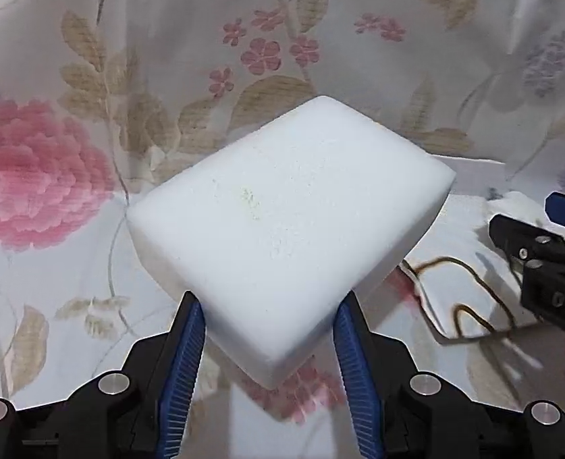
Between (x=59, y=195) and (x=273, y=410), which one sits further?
(x=59, y=195)

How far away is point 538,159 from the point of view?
0.287 metres

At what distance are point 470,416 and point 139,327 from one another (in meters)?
0.150

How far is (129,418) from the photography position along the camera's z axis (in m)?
0.071

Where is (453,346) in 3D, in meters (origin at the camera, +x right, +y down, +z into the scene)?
(0.086, 0.060, 0.192)

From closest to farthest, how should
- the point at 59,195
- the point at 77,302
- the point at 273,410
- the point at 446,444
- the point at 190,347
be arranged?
the point at 446,444 < the point at 190,347 < the point at 273,410 < the point at 77,302 < the point at 59,195

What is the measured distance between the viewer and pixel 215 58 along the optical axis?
0.202 meters

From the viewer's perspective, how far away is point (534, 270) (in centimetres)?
14.1

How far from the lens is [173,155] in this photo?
238mm

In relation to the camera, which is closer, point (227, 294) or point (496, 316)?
point (227, 294)

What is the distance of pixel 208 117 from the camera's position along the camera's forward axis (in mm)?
227

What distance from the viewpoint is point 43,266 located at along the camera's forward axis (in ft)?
0.649

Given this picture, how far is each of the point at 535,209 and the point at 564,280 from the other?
0.520ft

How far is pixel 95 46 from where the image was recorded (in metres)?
0.182

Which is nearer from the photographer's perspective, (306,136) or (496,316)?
(306,136)

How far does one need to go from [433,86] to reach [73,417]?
24.9 centimetres

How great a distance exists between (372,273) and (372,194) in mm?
27

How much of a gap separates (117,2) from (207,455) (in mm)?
205

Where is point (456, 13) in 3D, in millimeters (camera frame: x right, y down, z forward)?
(102, -123, 201)

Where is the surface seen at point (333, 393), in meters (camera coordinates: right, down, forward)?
(0.022, 0.070, 0.168)

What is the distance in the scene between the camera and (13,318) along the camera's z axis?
17.3cm

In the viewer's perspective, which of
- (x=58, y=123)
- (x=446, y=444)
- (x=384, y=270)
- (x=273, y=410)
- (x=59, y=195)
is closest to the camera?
(x=446, y=444)

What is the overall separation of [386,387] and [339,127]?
4.02 inches
